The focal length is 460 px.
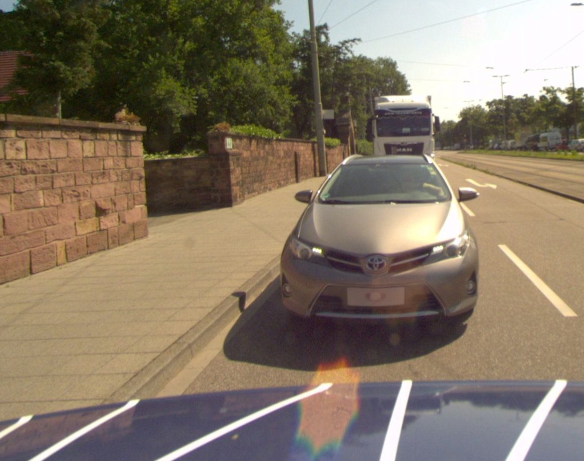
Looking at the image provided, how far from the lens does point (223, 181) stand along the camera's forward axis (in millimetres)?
13240

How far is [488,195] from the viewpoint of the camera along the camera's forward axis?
45.1ft

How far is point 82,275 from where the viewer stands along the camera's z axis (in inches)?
282

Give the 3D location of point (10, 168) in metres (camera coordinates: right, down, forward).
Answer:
(-3.17, -0.80, 6.34)

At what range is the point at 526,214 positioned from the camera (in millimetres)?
9703

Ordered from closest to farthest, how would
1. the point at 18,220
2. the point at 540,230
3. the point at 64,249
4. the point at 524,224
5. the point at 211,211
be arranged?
the point at 18,220, the point at 64,249, the point at 540,230, the point at 524,224, the point at 211,211

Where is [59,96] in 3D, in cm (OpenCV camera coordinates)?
(-717, -445, 1657)

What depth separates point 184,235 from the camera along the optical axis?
33.5 ft

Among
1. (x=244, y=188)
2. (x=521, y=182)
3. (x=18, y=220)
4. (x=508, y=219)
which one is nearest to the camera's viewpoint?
(x=18, y=220)

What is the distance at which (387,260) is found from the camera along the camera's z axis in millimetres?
3578

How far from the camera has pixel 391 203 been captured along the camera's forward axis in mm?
5588

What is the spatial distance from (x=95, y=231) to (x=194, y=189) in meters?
6.23

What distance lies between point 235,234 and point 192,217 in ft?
11.5

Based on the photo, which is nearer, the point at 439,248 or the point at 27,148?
the point at 439,248

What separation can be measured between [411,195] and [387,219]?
4.09ft

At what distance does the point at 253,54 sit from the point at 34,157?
3280 cm

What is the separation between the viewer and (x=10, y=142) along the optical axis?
20.8 ft

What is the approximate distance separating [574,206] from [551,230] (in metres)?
3.49

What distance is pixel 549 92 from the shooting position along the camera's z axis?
5647 cm

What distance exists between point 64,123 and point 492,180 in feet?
53.2

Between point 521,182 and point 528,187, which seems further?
point 521,182

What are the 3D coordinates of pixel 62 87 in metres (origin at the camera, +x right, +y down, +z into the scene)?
(-6.63, -4.41, 15.42)

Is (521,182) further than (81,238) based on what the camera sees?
Yes
